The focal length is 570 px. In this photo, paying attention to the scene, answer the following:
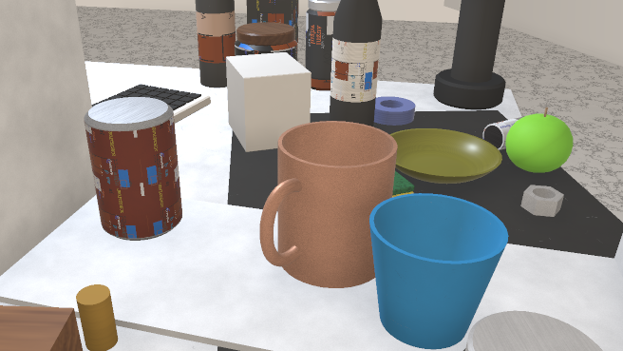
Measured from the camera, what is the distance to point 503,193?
2.001 ft

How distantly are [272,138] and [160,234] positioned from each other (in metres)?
0.23

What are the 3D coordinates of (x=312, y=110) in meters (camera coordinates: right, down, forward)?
(0.002, -0.093, 0.826)

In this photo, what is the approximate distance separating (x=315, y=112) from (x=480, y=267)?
50.0 centimetres

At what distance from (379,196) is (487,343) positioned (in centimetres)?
17.1

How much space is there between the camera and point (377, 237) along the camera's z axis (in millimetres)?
367

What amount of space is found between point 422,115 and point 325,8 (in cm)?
21.3

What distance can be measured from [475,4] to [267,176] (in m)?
0.40

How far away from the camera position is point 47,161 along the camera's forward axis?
1.601 ft

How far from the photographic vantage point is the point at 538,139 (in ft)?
2.04

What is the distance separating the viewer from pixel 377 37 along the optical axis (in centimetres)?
71.3

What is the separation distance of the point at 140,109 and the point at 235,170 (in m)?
0.18

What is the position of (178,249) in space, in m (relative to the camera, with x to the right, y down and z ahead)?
(-0.115, 0.064, 0.486)

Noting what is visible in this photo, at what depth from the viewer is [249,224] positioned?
1.727 feet

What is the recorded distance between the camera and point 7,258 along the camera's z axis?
450 millimetres

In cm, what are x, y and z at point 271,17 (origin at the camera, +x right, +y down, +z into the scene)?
(-6.0, -23.2, 84.8)

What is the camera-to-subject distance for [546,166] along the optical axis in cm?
63.1

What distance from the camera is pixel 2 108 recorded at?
0.43 m
